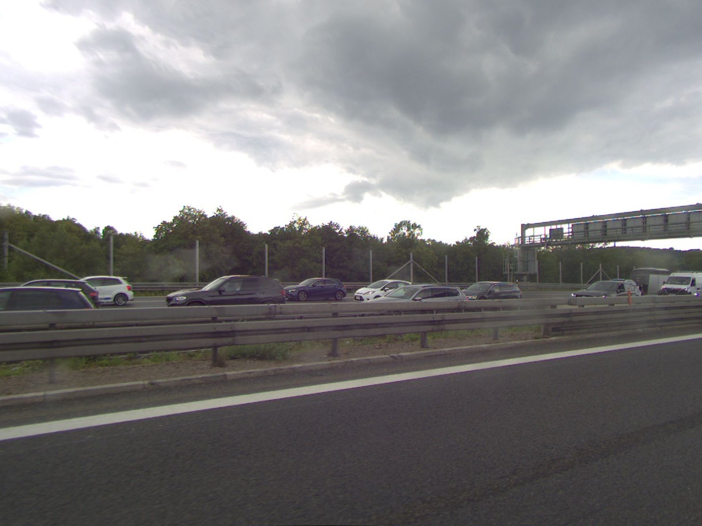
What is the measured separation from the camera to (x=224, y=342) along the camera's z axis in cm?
591

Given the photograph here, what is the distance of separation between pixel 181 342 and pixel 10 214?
5658 cm

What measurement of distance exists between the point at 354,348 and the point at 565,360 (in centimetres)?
371

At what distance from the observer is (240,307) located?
627cm

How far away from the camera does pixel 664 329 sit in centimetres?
1197

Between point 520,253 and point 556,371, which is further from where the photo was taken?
point 520,253

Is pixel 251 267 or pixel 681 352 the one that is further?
pixel 251 267

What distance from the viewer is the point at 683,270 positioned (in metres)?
40.9

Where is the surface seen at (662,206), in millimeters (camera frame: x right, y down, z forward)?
(30652, -5328, 44430)

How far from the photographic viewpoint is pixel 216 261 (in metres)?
68.2

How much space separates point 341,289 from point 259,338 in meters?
22.4

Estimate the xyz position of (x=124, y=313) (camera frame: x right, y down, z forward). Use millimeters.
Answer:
(-2936, 627, 5441)

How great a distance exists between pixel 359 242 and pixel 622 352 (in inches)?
2825

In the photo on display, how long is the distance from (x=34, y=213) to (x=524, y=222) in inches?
2624

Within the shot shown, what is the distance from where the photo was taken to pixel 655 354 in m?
8.20

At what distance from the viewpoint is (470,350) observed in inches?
326

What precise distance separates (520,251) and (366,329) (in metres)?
54.8

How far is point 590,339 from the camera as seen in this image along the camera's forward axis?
9822 mm

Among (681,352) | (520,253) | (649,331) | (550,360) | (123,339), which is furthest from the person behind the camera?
(520,253)

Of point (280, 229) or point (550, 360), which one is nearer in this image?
point (550, 360)

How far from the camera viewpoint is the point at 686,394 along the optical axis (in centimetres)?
561

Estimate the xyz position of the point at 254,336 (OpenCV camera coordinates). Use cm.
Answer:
(-140, 102, 616)

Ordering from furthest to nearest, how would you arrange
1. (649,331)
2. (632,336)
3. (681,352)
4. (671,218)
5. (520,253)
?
1. (520,253)
2. (671,218)
3. (649,331)
4. (632,336)
5. (681,352)
